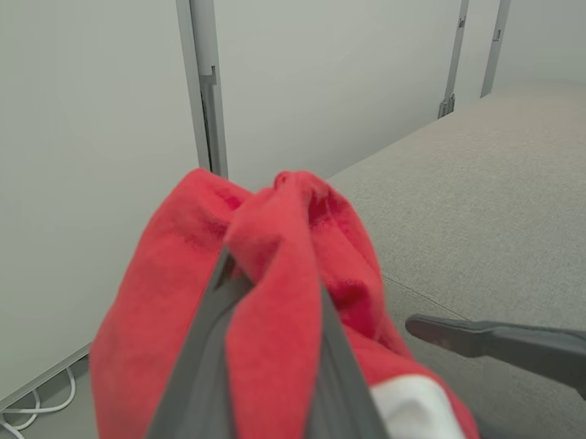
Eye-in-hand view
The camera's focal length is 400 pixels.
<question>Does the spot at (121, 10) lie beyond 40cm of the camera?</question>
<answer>Yes.</answer>
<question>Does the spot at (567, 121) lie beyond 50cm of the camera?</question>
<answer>Yes.</answer>
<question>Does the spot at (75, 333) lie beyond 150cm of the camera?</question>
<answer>No.</answer>
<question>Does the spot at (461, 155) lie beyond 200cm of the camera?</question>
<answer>No.</answer>
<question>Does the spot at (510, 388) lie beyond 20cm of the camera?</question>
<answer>Yes.</answer>
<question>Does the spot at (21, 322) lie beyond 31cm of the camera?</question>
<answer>Yes.</answer>
